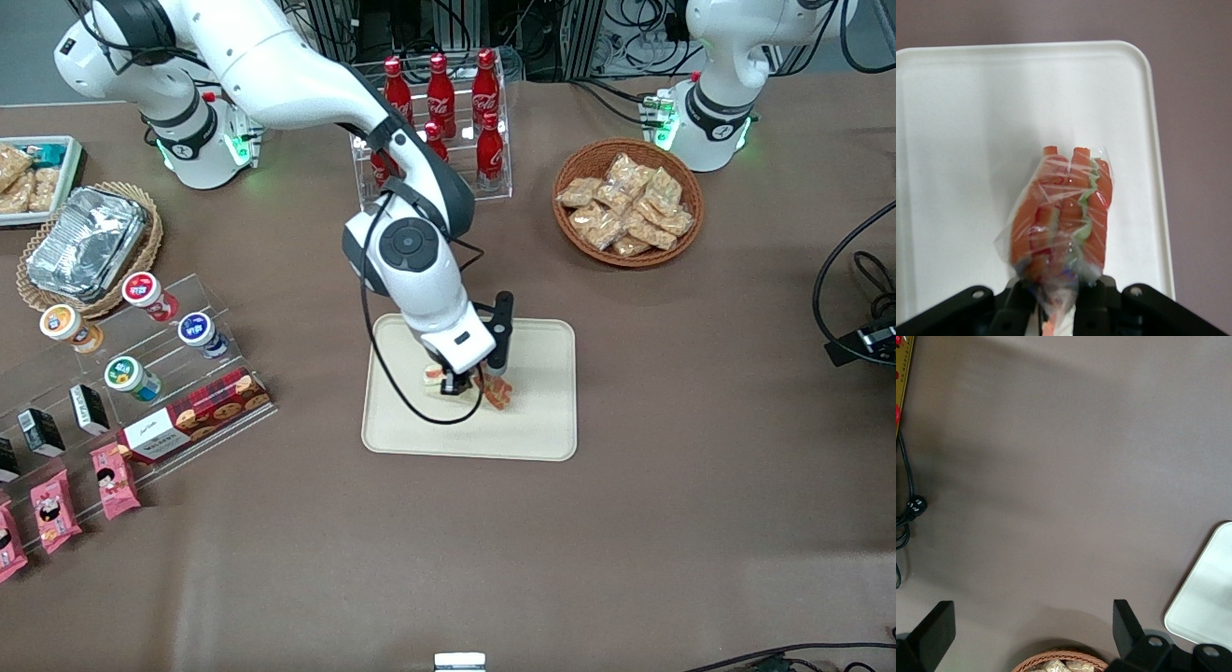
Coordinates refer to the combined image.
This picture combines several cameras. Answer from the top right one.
<question>Give me the range from the camera to the spot at pixel <1181, 232>.</question>
<answer>approximately 10.9 inches</answer>
<question>Could you figure out which of the spot at pixel <1019, 272> and the spot at pixel <996, 117> is farther away?</question>
<answer>the spot at pixel <996, 117></answer>
<question>Compared with the sandwich located at <1064, 217>, is the spot at pixel <906, 305> closer to the camera?</question>
<answer>no</answer>
<question>Straight-line distance, the spot at pixel <918, 50> to the sandwich located at <1064, 217>?</question>
<answer>approximately 9.7 inches</answer>
<question>What's the distance to the spot at pixel <952, 100> from the camera position?</question>
<answer>approximately 10.8 inches</answer>
<question>How far off is the spot at pixel <1181, 232> from the spot at pixel <952, 100>?</question>
<answer>approximately 10.6 inches</answer>
<question>what is distance of the spot at pixel <918, 50> to the camera</question>
<answer>approximately 10.8 inches</answer>
<question>The spot at pixel <996, 117> and the spot at pixel <1189, 97>: distance?</question>
<answer>approximately 8.1 inches</answer>
